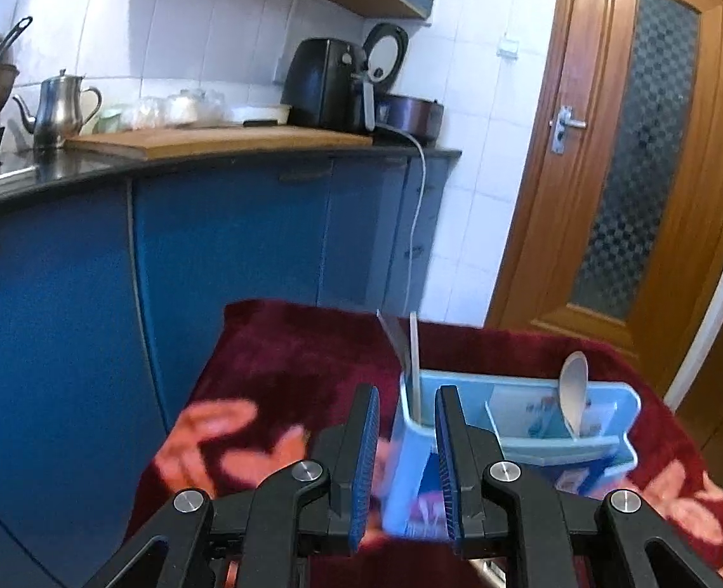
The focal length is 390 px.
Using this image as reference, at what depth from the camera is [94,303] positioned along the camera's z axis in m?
0.445

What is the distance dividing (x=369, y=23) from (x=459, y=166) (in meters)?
0.754

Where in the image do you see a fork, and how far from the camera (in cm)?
(415, 367), 25.0 cm

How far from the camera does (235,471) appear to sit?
0.293 m

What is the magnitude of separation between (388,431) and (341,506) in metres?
0.294

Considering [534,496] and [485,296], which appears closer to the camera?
[534,496]

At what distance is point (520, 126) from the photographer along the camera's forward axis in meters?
1.264

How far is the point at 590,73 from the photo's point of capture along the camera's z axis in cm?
103.9

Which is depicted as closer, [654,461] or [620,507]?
[620,507]

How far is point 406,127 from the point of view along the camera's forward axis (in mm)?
1245

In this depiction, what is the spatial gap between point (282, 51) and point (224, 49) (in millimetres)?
254

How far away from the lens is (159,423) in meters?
0.612

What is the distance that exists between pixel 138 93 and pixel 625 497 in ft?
3.690

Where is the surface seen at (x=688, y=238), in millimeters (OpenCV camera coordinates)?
(1164, -205, 1037)

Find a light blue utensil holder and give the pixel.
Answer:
(520, 434)

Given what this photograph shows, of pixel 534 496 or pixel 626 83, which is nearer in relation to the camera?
pixel 534 496

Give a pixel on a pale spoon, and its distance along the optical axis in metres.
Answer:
(575,387), 0.250 metres

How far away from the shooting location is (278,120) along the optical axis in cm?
94.3

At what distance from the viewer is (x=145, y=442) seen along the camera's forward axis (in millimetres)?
588

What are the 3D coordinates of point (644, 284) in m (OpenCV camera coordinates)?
(1.043, -0.035, 1.178)

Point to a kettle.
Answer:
(58, 108)

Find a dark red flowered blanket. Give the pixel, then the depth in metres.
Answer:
[286, 360], 0.430 metres
